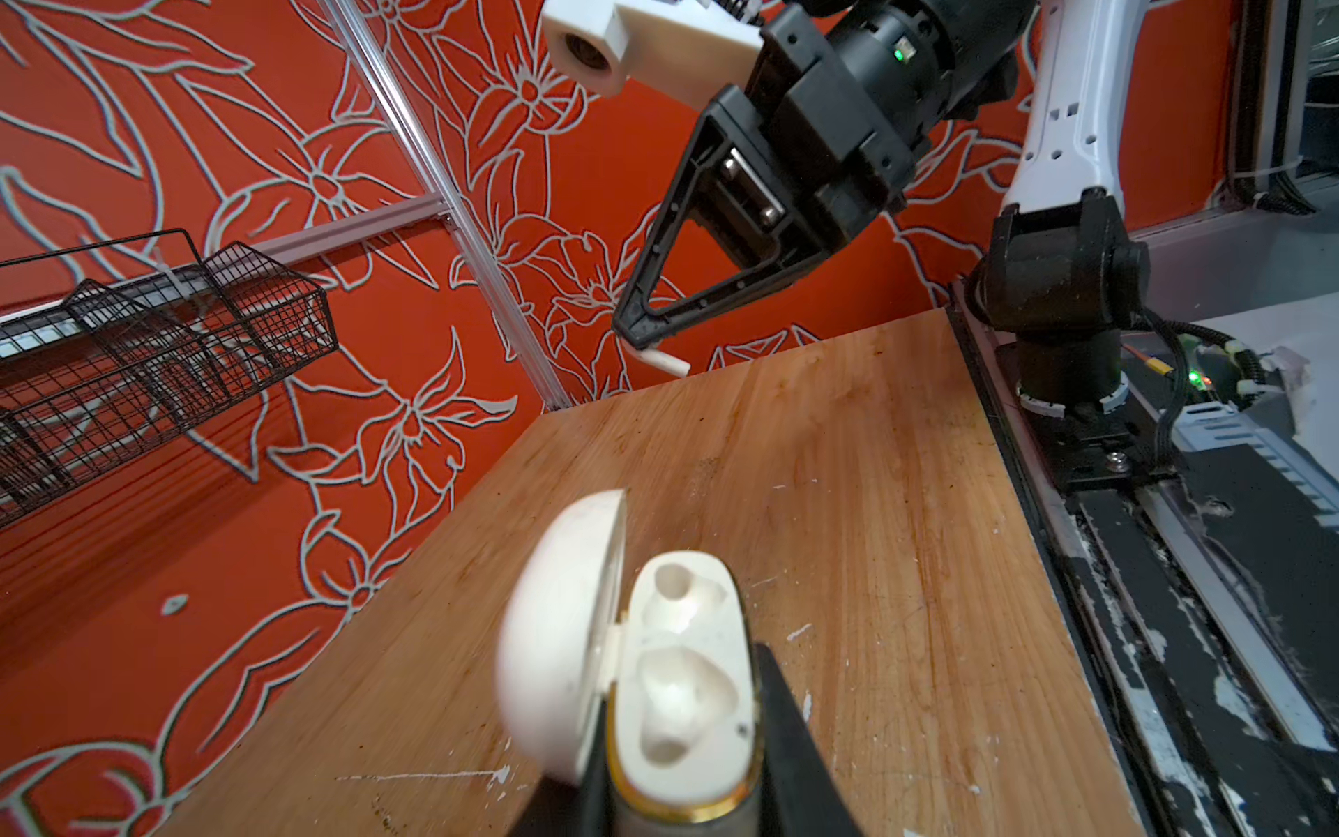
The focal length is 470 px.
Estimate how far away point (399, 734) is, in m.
0.386
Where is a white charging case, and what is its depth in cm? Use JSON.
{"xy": [667, 660], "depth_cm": 6.8}
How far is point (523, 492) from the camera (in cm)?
66.3
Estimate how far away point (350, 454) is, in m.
0.631
